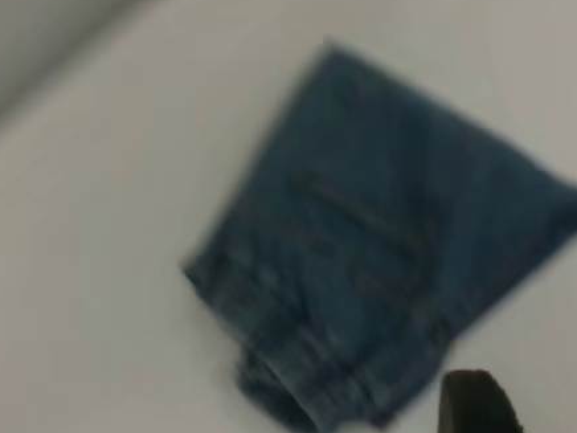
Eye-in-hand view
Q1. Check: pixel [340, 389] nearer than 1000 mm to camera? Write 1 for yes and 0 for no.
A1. 1

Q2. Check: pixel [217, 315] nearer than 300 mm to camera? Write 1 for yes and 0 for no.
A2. 0

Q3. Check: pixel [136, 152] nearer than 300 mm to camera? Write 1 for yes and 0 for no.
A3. 0

